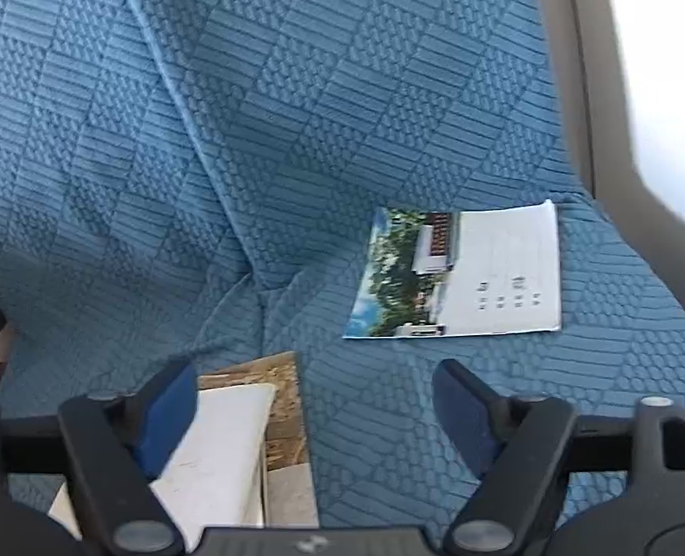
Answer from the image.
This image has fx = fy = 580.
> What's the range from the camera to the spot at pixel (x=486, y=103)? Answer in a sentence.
The spot at pixel (x=486, y=103) lies at roughly 53 centimetres from the camera.
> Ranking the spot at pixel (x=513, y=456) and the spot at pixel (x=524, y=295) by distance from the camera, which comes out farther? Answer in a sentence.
Between the spot at pixel (x=513, y=456) and the spot at pixel (x=524, y=295), the object deeper in the scene is the spot at pixel (x=524, y=295).
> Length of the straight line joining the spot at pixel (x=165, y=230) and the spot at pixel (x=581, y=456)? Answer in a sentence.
A straight line from the spot at pixel (x=165, y=230) to the spot at pixel (x=581, y=456) would be 57 centimetres long.
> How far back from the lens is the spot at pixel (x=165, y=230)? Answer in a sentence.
The spot at pixel (x=165, y=230) sits 60 centimetres from the camera.
